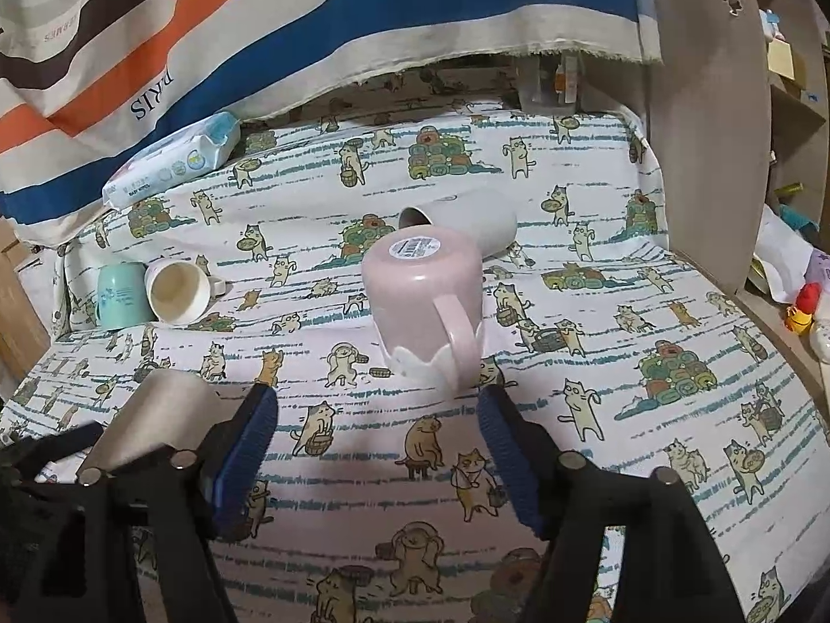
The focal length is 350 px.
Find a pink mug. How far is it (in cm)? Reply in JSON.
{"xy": [424, 273], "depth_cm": 21.0}
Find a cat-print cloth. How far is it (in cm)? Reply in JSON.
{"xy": [379, 535], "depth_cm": 15.8}
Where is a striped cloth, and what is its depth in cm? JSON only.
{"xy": [290, 8], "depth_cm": 29.7}
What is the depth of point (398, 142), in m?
0.369
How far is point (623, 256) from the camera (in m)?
0.386
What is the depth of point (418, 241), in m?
0.239
